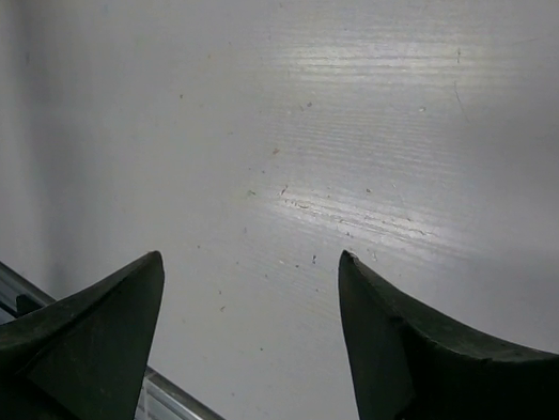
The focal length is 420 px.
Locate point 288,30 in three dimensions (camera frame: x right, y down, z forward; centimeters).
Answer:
(0.5, -11.7, 27.3)

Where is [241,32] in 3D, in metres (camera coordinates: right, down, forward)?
(-0.027, -0.125, 0.295)

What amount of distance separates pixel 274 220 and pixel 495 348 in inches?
9.46

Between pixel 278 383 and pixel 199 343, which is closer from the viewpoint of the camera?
pixel 278 383

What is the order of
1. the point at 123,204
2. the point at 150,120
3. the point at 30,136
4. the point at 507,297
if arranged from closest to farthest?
the point at 507,297 < the point at 150,120 < the point at 123,204 < the point at 30,136

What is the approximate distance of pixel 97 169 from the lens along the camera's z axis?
0.437 m

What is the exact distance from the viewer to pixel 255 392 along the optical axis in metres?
0.345

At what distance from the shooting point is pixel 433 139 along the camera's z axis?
23.0 centimetres

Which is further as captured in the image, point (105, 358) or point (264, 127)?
point (264, 127)

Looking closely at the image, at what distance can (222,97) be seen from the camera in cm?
31.5

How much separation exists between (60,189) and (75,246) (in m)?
0.071

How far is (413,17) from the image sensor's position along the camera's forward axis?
0.226 m

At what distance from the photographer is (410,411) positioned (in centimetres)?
7.4

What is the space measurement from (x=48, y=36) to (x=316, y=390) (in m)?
0.457

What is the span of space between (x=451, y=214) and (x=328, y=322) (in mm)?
114

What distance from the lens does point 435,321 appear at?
0.087 m

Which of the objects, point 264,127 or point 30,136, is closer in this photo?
point 264,127

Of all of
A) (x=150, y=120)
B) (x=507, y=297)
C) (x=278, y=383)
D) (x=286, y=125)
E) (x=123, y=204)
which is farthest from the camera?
(x=123, y=204)

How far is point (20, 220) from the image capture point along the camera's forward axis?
1.913 ft

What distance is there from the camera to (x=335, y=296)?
0.284 meters

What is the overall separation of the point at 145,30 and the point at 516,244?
0.323 metres

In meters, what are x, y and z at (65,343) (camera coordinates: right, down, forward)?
(-0.040, 0.025, 0.076)

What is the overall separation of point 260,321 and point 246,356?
1.55 inches
